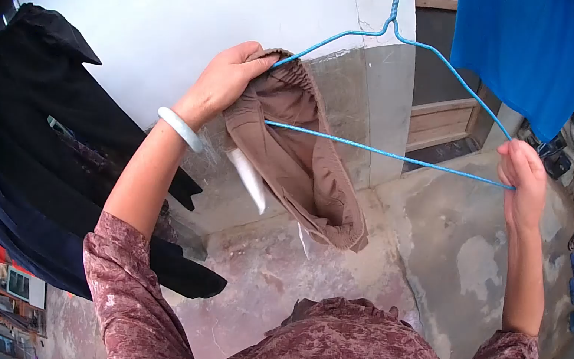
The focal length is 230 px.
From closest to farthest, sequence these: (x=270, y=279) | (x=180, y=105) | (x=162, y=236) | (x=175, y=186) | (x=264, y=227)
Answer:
1. (x=180, y=105)
2. (x=175, y=186)
3. (x=162, y=236)
4. (x=270, y=279)
5. (x=264, y=227)

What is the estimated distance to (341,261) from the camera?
1359 mm

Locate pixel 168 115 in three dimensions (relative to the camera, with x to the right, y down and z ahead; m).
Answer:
(-0.129, -0.073, 0.217)

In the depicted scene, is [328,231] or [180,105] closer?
[180,105]

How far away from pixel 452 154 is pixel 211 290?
188.7 centimetres

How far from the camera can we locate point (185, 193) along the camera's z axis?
77.2cm

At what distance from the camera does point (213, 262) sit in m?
1.585

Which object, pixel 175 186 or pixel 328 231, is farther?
pixel 175 186

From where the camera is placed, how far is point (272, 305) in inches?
52.24

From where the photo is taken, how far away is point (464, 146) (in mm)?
1482

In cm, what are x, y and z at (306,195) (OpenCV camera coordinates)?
(4.1, 3.5, 48.0)

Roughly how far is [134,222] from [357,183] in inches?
57.29

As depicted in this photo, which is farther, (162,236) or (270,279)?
(270,279)

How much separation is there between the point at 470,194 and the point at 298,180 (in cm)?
160.4

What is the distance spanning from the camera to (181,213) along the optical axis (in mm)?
1431

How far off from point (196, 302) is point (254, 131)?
1.617 meters

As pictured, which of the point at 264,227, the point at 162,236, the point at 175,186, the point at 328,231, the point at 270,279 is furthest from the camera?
the point at 264,227

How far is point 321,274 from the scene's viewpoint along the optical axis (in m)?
1.358

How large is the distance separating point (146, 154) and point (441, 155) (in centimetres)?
189.1

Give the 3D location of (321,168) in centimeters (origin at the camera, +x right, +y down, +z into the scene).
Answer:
(5.9, -1.9, 38.6)

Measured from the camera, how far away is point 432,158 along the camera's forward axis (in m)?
1.521

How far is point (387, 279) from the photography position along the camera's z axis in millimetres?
1211

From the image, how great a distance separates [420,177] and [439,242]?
49.6cm
